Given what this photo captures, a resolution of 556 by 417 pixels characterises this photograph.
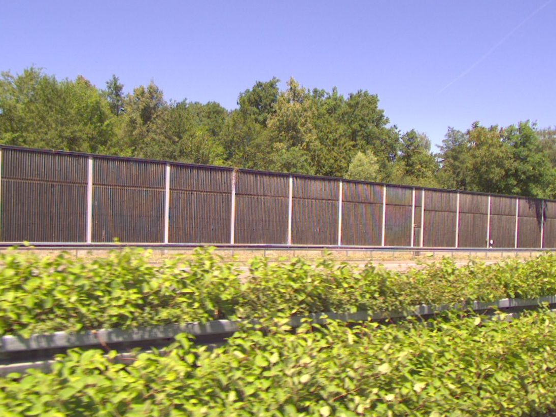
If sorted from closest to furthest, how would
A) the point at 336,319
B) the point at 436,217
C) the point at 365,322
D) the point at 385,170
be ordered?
the point at 336,319, the point at 365,322, the point at 436,217, the point at 385,170

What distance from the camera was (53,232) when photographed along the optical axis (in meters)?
22.1

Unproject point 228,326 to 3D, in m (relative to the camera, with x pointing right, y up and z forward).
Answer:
(-0.42, -0.95, 4.10)

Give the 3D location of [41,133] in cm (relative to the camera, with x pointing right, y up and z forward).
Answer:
(-1694, 521, 3445)

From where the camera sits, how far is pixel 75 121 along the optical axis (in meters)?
39.2

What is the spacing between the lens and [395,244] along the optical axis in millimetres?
32582

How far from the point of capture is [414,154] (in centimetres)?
7137

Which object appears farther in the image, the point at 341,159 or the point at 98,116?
the point at 341,159

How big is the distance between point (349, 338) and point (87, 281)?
2149mm

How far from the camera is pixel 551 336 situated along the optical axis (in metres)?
5.35

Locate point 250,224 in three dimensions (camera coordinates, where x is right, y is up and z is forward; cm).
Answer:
(-160, -89, 2865)

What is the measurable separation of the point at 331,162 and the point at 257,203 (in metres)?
19.1

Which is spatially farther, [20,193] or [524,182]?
[524,182]

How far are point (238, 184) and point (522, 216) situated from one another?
95.2ft

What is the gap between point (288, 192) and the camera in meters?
30.2

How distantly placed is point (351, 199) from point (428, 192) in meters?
7.82

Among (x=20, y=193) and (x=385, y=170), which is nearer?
(x=20, y=193)

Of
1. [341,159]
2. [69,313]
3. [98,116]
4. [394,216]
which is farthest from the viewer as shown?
[341,159]

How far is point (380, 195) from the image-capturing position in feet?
115

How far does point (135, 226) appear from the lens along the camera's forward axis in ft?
80.5

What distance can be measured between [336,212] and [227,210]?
8.15 metres

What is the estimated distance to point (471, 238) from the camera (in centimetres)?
4116

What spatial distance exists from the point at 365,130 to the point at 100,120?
34085 millimetres
